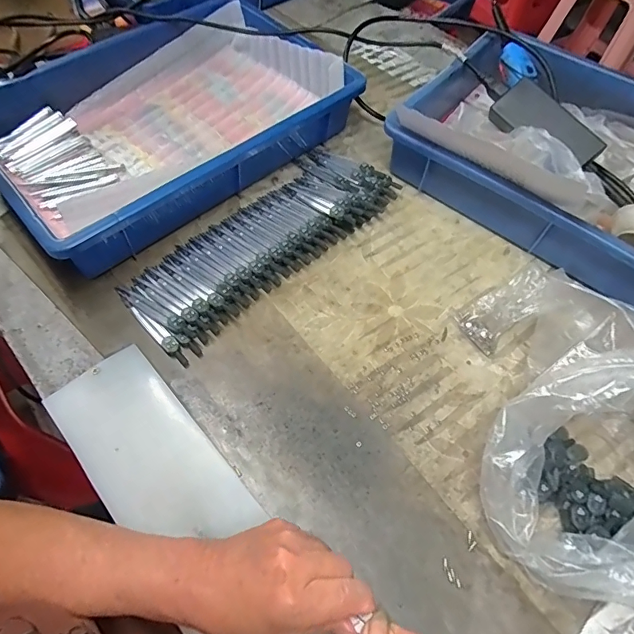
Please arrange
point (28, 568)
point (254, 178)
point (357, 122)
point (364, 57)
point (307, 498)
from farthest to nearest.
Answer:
point (364, 57) > point (357, 122) > point (254, 178) > point (307, 498) > point (28, 568)

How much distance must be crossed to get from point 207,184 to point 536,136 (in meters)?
0.351

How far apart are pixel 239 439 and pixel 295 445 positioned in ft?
0.165

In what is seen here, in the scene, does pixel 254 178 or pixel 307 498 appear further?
pixel 254 178

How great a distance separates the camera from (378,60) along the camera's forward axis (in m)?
0.678

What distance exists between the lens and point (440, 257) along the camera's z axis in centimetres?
51.7

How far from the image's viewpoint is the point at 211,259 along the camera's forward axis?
0.479m

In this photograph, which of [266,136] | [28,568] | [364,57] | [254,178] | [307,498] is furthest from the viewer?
[364,57]

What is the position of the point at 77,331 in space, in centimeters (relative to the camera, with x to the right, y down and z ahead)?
(-23.9, 1.5, 43.1)

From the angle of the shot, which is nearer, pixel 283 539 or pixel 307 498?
pixel 283 539

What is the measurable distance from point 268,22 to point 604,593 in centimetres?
77.5

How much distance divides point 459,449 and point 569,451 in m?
0.096

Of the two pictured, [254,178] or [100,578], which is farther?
[254,178]

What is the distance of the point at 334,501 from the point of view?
0.380 m

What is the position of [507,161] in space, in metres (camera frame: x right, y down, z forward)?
(0.197, -0.162, 0.462)

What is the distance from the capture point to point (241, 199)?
1.769 feet

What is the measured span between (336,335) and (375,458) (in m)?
0.125

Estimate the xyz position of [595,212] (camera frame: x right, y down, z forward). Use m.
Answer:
(0.316, -0.119, 0.513)

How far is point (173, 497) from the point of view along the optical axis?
0.364 meters

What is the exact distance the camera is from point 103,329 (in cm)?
43.5

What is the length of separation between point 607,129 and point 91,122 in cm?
63.7

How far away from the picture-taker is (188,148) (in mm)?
552

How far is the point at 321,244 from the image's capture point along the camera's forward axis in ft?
1.663
